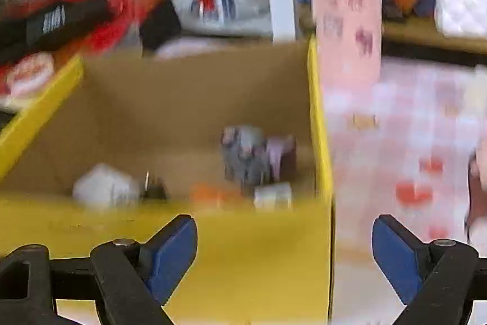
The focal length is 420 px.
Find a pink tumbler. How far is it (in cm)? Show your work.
Position in the image: (348, 17)
Edge pixels: (314, 21), (381, 20)
Apparent span = √((381 − 314)² + (21 − 20)²) = 67 px
Physical span ≈ 8.2 cm
Depth = focal length × physical span ÷ apparent span = 420 × 8.2 ÷ 67 = 51.4 cm
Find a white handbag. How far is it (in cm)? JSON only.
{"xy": [477, 3], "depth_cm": 52.2}
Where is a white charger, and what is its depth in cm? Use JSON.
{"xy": [104, 186], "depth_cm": 34.6}
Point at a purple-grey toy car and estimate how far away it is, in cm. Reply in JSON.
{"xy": [255, 158], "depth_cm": 35.5}
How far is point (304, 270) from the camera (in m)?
0.217
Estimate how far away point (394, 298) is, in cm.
26.6
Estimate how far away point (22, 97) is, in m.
0.544
